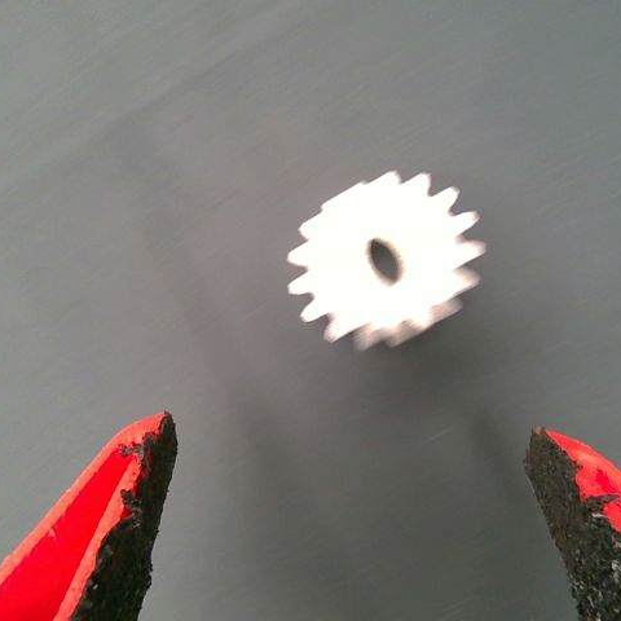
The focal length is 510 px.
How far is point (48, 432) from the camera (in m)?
0.16
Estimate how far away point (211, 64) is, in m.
0.16
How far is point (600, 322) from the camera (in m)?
0.14
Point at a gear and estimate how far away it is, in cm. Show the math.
Location: (388, 212)
Opposite edges: (346, 190), (425, 328)
Size in pixels = sqrt((425 - 346)^2 + (328 - 190)^2) = 159 px
Physical size ≈ 4.0 cm
Distance = focal length * physical size / size in pixels = 510 * 4.0 / 159 = 12.8 cm
